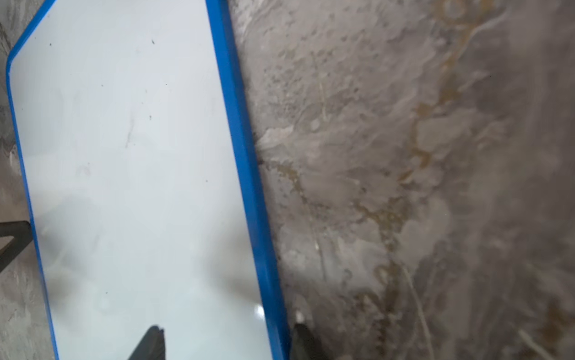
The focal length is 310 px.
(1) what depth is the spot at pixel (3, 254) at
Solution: approx. 20.2 centimeters
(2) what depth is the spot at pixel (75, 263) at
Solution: approx. 17.7 centimeters
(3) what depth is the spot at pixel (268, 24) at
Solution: approx. 8.9 centimeters
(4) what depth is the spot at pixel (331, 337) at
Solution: approx. 9.5 centimeters
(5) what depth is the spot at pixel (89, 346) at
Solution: approx. 18.1 centimeters
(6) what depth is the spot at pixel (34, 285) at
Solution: approx. 22.7 centimeters
